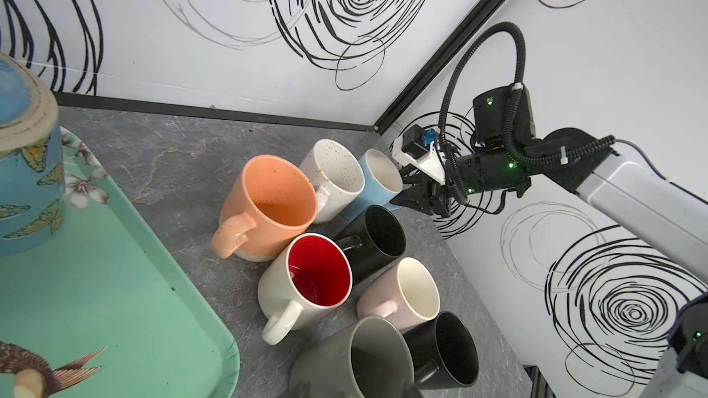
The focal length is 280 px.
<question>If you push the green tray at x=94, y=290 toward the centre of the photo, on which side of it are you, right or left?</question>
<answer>left</answer>
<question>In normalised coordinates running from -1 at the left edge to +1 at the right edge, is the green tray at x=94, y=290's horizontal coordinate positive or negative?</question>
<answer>negative</answer>
